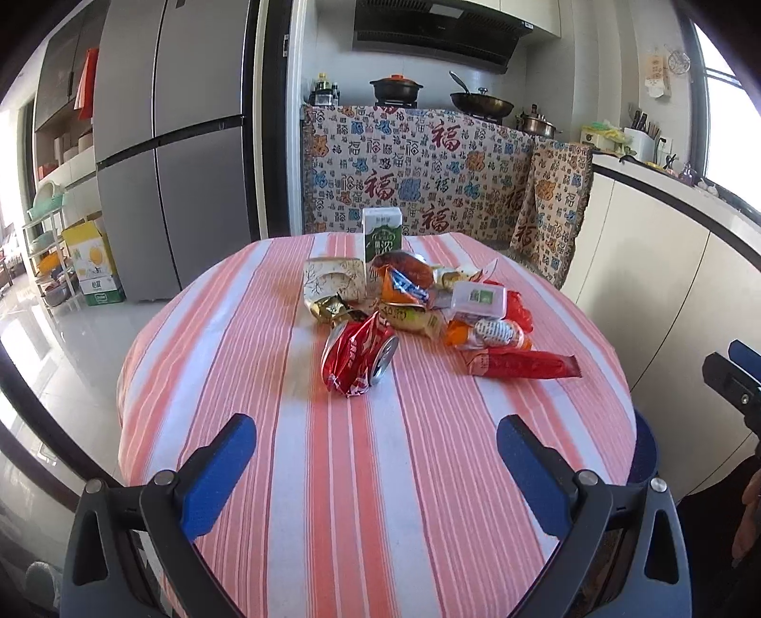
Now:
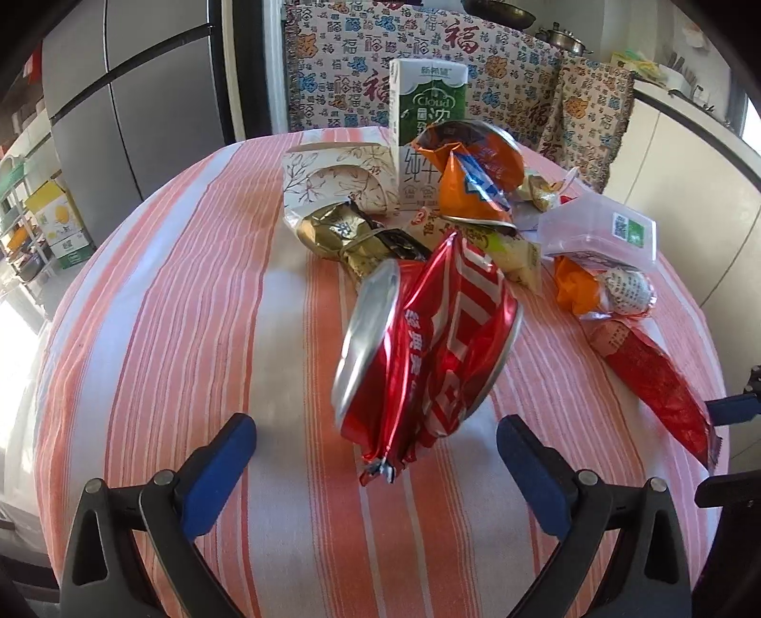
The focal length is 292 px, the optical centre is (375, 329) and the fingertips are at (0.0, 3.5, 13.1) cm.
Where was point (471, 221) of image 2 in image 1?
[397, 304]
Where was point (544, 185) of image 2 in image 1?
[456, 277]
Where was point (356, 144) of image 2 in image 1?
[344, 258]
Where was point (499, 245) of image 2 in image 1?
[412, 316]
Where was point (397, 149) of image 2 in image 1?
[365, 264]
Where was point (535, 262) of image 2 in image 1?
[434, 323]
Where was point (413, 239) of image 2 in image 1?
[366, 315]
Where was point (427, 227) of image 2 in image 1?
[375, 309]
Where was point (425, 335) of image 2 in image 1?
[359, 348]
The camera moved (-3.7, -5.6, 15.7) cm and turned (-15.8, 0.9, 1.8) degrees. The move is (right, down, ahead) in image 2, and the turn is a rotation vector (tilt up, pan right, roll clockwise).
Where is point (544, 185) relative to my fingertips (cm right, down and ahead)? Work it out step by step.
Same point in image 1: (456, 277)
Lens distortion: too large to triangulate
Depth by eye ≈ 18.3 cm
Right of the camera ≈ 13.4 cm
Down from the camera ≈ -11.4 cm
From the fingertips = (right, down, depth) − fingertips = (13.4, -11.4, 18.3) − (0.0, 3.5, 13.1) = (13.4, -14.9, 5.2) cm
Between the fingers? no
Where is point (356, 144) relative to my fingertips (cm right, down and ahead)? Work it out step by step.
Same point in image 1: (344, 258)
Lens distortion: too large to triangulate
Depth by eye ≈ 18.8 cm
Right of the camera ≈ -1.4 cm
Down from the camera ≈ -13.9 cm
From the fingertips = (right, down, depth) − fingertips = (-1.4, -13.9, 18.8) − (0.0, 3.5, 13.1) = (-1.4, -17.4, 5.7) cm
Between the fingers? no
